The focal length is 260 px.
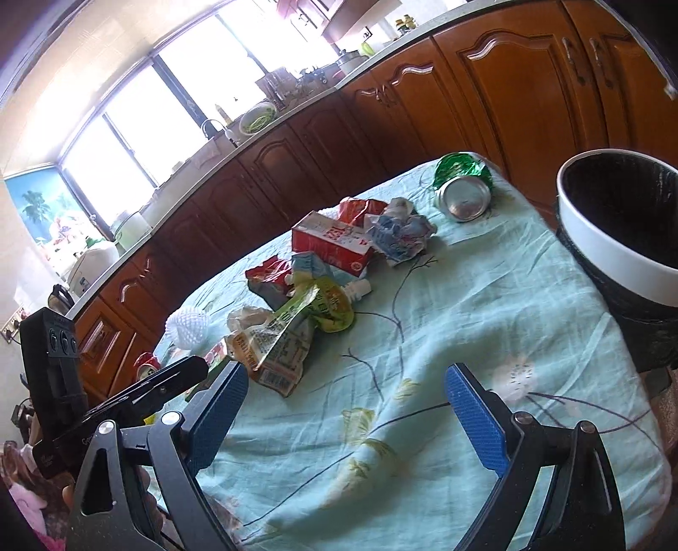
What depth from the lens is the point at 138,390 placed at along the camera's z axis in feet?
0.503

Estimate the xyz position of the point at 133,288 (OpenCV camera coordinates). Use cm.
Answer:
(-93.4, -1.4, 87.6)

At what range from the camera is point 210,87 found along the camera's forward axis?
1382mm

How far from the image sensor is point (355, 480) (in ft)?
0.385

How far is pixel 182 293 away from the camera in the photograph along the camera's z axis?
4.101 ft

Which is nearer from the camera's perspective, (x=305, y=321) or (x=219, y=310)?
(x=305, y=321)

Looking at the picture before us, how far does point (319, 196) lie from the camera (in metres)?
1.456

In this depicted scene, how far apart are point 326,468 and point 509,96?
0.809 meters

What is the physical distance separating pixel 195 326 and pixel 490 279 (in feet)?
1.310

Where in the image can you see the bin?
(615, 229)

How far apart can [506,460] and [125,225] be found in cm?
193.9

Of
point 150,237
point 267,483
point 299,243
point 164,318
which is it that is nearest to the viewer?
point 267,483

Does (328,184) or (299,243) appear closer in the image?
(299,243)

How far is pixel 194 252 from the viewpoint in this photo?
1.359m

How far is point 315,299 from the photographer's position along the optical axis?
23.0 cm

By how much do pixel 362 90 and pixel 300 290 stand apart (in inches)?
47.78

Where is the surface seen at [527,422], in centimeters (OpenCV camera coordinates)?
(6.0, 4.3, 6.2)

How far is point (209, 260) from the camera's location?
1411mm
